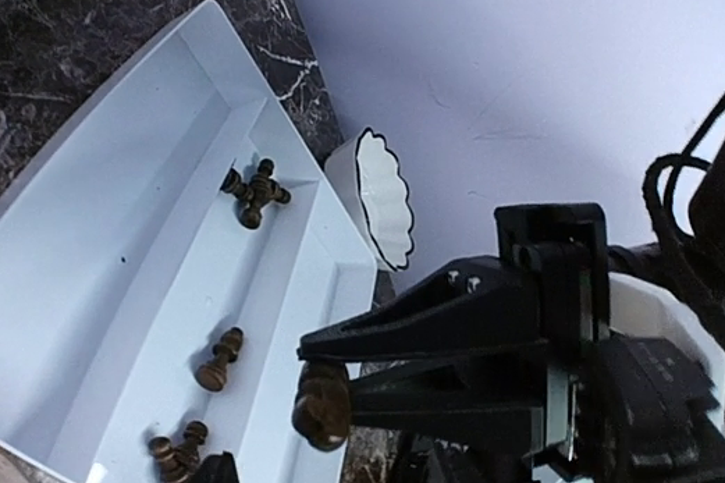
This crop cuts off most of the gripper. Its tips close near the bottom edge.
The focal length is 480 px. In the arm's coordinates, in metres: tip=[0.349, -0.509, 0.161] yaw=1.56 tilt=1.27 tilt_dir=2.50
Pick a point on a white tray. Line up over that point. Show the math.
White tray: pixel (63, 333)
Where the gripper would land: (333, 473)
Gap right in the image ≈ 0.014 m (as if seen from straight overhead; perspective puts the point's pixel left of the landing spot)
Gap up in the image ≈ 0.046 m
Image right, in the arm's axes = (cos(yaw), sin(yaw)) = (cos(1.56), sin(1.56)) = (0.011, 1.000)
Image up, in the arm's axes = (-sin(yaw), cos(yaw)) = (-1.000, 0.011)
Move = gap right × image right + gap up × image up = 0.014 × (0.011, 1.000) + 0.046 × (-1.000, 0.011) = (-0.046, 0.015) m
Target = tip + move = (0.349, -0.509) + (-0.046, 0.015) = (0.303, -0.494) m
Distance to move = √((-0.046)² + 0.015²) = 0.048 m
Lined up to begin with (within 0.02 m)? 0.048 ≥ 0.02, so no
